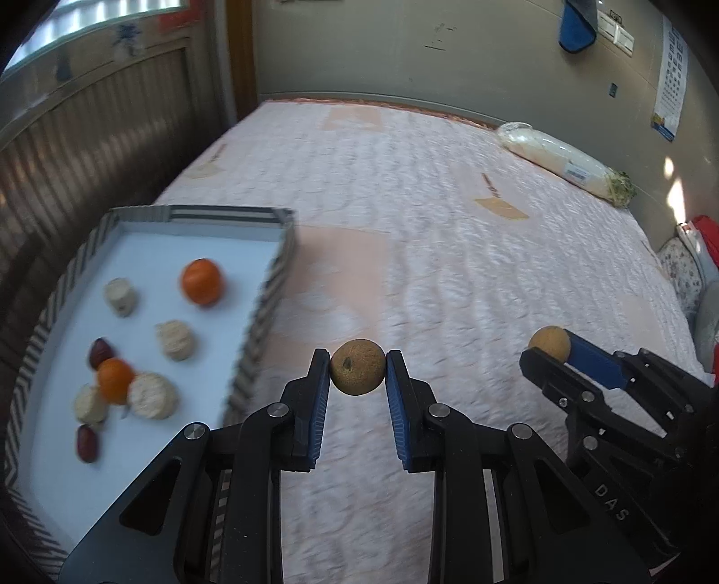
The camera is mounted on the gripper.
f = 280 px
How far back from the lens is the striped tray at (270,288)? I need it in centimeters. The camera is 16.9 centimeters from the striped tray at (270,288).
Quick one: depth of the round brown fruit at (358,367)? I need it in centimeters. The depth is 10.9 centimeters.
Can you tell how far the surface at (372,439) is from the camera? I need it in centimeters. About 14.4 centimeters from the camera.
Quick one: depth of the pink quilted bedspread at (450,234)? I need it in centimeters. Maybe 25.4 centimeters.
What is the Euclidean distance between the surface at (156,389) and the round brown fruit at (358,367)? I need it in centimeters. Just about 12.6 centimeters.
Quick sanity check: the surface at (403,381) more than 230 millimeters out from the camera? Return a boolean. False
